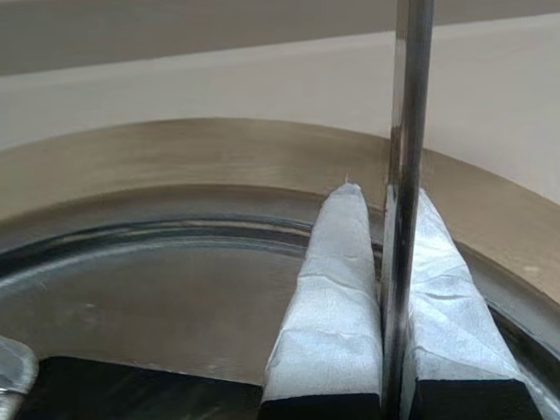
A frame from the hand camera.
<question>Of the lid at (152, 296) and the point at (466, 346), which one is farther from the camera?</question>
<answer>The lid at (152, 296).</answer>
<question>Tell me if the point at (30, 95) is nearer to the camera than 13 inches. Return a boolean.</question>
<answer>True</answer>
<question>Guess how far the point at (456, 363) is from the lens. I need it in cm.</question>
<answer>8.2 centimetres.</answer>
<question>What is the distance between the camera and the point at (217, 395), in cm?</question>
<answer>12.9 centimetres.</answer>
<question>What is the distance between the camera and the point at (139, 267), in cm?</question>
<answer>15.1 centimetres.</answer>
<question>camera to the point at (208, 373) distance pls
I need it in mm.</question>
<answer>133 millimetres.</answer>
